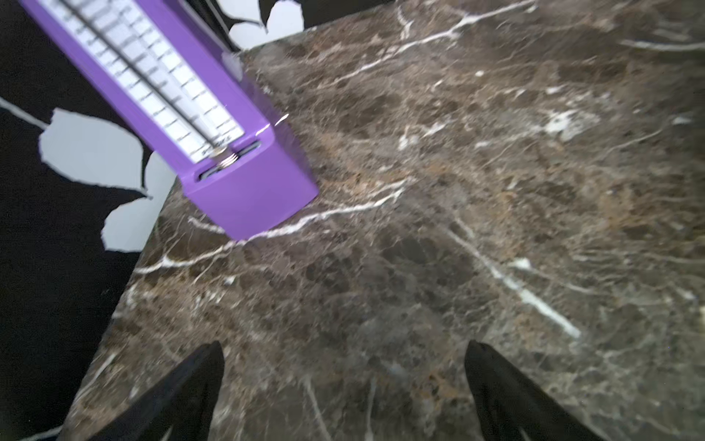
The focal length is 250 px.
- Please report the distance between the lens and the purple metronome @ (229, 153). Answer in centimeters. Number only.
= 19.0
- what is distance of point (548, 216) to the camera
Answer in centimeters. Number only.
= 16.1
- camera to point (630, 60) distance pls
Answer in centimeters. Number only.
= 19.1
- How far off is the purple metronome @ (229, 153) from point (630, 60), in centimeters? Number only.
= 31.8
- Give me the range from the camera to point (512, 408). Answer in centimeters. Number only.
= 7.0
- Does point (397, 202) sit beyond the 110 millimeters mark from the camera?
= yes
